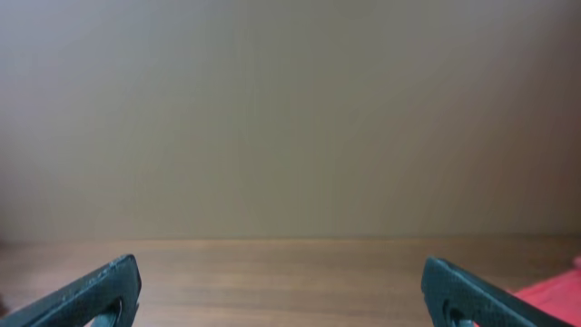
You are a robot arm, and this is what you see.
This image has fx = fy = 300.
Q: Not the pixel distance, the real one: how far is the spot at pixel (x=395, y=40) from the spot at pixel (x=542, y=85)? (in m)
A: Close to 0.266 m.
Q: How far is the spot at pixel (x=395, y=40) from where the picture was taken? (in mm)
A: It's roughly 516 mm from the lens.
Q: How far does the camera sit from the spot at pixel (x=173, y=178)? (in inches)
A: The depth is 27.4 in.
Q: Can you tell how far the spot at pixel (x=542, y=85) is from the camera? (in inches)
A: Its depth is about 19.9 in.
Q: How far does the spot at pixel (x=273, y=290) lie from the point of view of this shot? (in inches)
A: Looks like 20.3 in.
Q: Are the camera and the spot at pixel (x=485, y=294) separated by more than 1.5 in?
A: Yep
